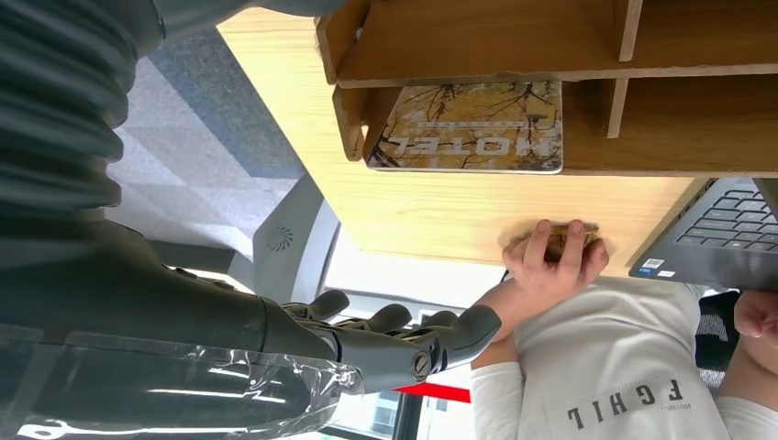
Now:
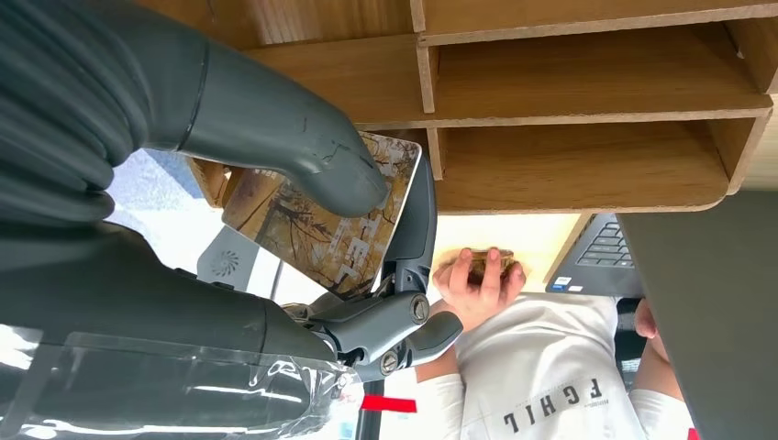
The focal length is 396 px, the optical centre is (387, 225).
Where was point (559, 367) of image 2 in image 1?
[632, 363]
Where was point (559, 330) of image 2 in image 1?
[633, 324]
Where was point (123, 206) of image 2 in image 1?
[185, 184]
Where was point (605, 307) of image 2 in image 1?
[686, 303]
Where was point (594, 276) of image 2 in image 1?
[693, 260]
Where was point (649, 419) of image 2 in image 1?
[740, 430]
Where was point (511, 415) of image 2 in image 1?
[575, 410]
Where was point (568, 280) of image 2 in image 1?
[660, 262]
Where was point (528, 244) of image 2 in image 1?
[619, 217]
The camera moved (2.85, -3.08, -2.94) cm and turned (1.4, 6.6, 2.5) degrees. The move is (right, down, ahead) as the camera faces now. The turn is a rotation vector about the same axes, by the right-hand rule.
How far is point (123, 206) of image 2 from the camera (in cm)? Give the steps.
Same point in image 1: (185, 184)
Lens distortion: small
With the camera's turn undone = (185, 184) rotated by (-1.4, -6.6, -2.5) degrees = (123, 202)
Disparity in y = 202 − 206 = -4 px, too small to triangulate
Depth by eye ≈ 232.2 cm
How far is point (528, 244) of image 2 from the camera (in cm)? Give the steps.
Same point in image 1: (619, 217)
Lens distortion: small
With the camera's turn undone = (619, 217) rotated by (-1.4, -6.6, -2.5) degrees = (561, 218)
Disparity in x = 561 − 528 = 33 px
Pixels from centre = 561 − 387 = 174 px
Depth = (focal length × move right − pixels from centre × move ahead) / disparity = (396 × 2.85 − 174 × (-2.94)) / 33 = (1128.6 − (-511.56)) / 33 = 1640.16 / 33 = 49.7 cm
